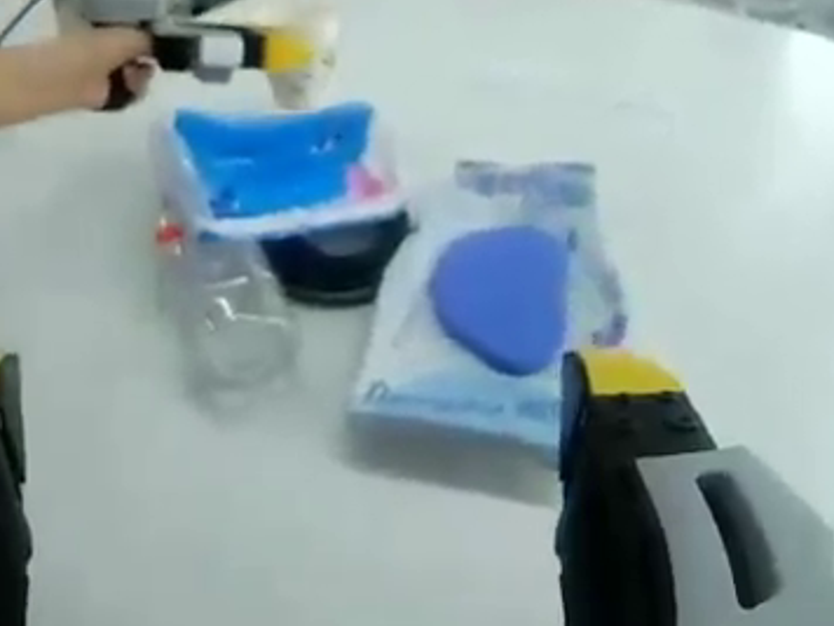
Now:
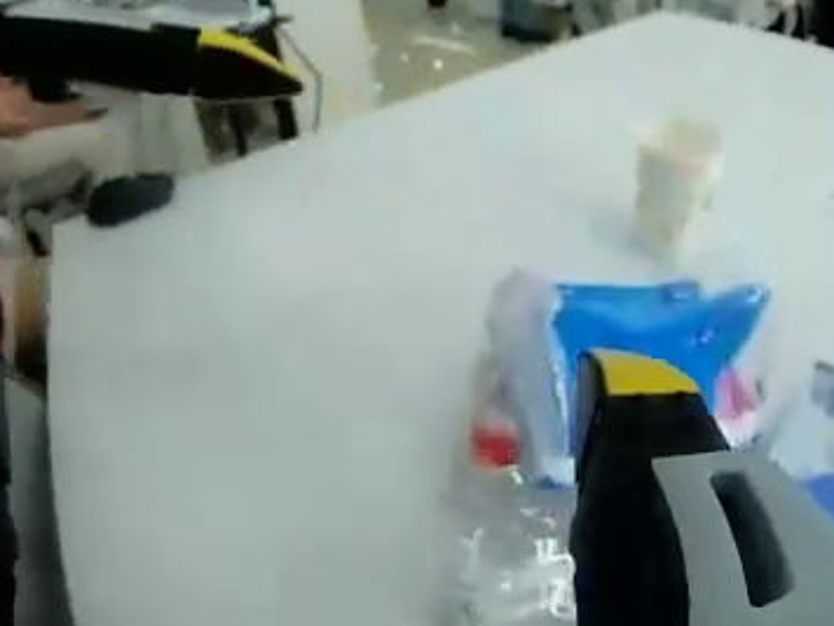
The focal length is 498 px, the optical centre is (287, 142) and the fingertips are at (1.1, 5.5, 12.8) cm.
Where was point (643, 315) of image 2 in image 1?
[258, 126]
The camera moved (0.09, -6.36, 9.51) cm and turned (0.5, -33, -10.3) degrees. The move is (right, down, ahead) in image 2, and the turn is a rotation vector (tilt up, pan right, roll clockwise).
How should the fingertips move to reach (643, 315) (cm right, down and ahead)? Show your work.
In image 1: (258, 126)
Lens distortion: too large to triangulate
Depth ≈ 15.6 cm
Right of the camera ≈ 14.5 cm
Down from the camera ≈ 7.0 cm
Offset = (right, down, depth) - fingertips = (14.5, 7.0, 15.6) - (1.1, 5.5, 12.8) = (13.4, 1.5, 2.8) cm
Is that point where the fingertips would close? no
